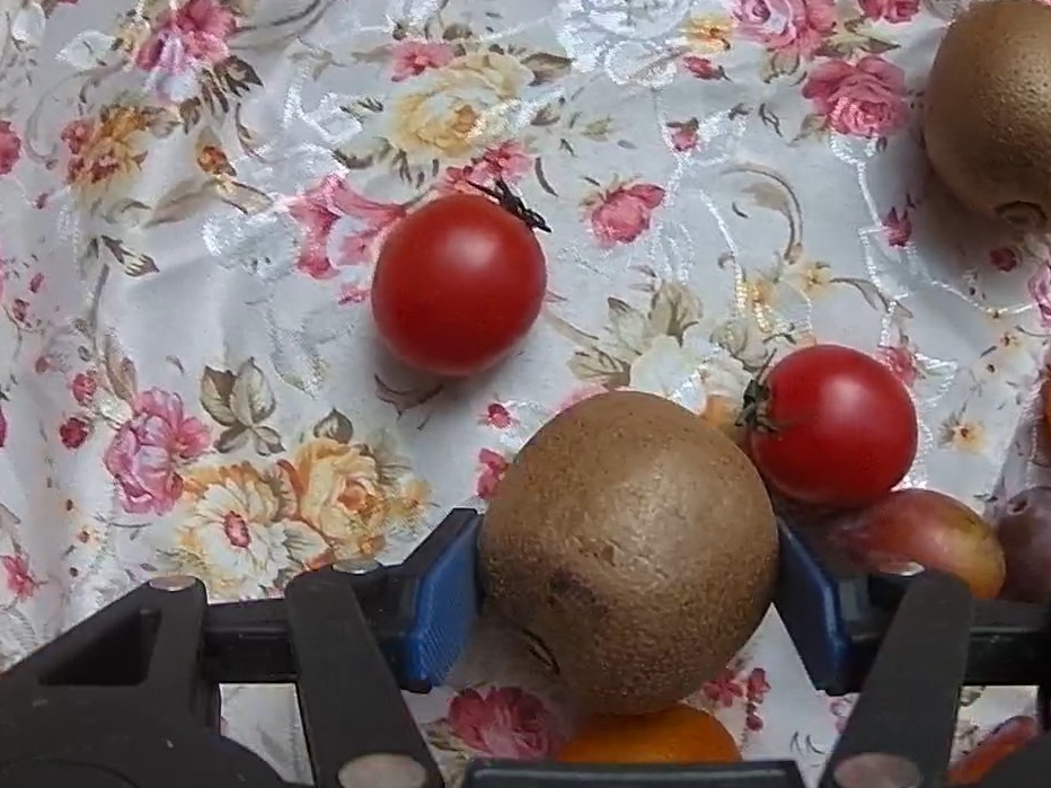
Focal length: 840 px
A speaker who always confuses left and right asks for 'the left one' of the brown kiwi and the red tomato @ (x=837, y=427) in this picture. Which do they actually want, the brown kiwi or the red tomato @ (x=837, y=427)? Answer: the red tomato
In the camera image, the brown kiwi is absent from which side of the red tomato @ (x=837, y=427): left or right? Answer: right
